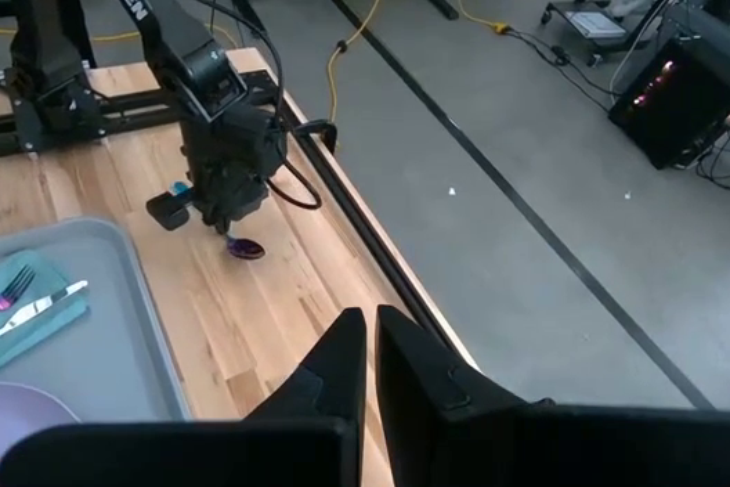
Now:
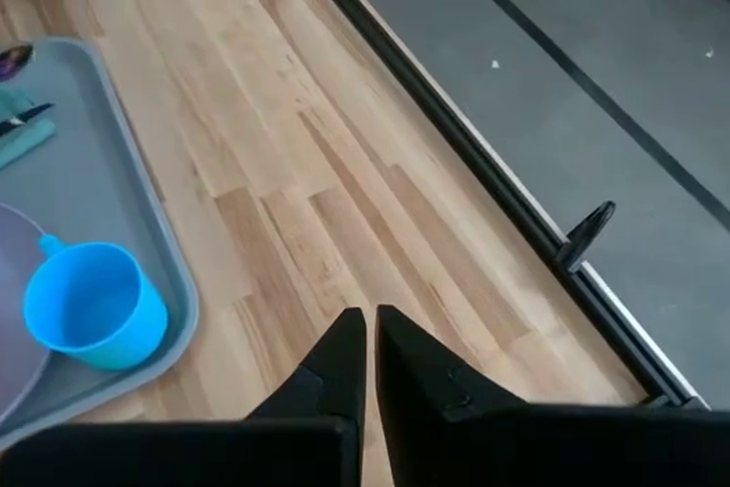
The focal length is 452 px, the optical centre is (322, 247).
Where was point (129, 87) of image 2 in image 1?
[153, 266]
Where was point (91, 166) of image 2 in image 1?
[119, 345]
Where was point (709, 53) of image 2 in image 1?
[627, 195]
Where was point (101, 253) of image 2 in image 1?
hidden
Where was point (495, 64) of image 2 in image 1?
[452, 191]
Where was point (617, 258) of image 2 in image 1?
[559, 379]
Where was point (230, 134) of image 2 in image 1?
[241, 317]
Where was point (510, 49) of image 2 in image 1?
[465, 177]
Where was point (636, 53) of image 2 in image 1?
[569, 189]
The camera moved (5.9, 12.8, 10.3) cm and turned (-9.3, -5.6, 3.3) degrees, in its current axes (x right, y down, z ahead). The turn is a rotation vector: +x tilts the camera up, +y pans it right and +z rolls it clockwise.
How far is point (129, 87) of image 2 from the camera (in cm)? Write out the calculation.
In image 1: (153, 266)
Lens distortion: small
With the camera's turn undone = (153, 266) rotated by (9.3, 5.6, -3.3) degrees = (200, 201)
Shift in y = 201 - 87 = 114 px
Pixels from centre = 201 - 247 = -46 px
Depth = (focal length * move down - pixels from centre * move ahead) / shift = (452 * 12.8 - (-46) * 10.3) / 114 = (5785.6 - (-473.8)) / 114 = 6259.4 / 114 = 54.9 cm
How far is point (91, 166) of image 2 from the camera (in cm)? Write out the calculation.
In image 1: (119, 345)
Lens distortion: small
With the camera's turn undone = (119, 345) rotated by (9.3, 5.6, -3.3) degrees = (177, 278)
Shift in y = 278 - 166 = 112 px
Pixels from centre = 278 - 247 = 31 px
Depth = (focal length * move down - pixels from centre * move ahead) / shift = (452 * 12.8 - 31 * 10.3) / 112 = (5785.6 - 319.3) / 112 = 5466.3 / 112 = 48.8 cm
